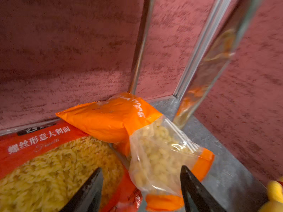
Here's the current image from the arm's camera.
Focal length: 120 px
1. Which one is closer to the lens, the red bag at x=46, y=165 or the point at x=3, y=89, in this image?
the red bag at x=46, y=165
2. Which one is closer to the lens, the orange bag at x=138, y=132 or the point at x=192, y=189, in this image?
the point at x=192, y=189
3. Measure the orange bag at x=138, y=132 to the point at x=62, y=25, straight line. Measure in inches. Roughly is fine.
10 in
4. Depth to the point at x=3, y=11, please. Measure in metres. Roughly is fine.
0.19 m
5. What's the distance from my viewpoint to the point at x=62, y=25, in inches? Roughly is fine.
9 in
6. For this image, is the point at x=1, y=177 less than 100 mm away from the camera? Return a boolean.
false
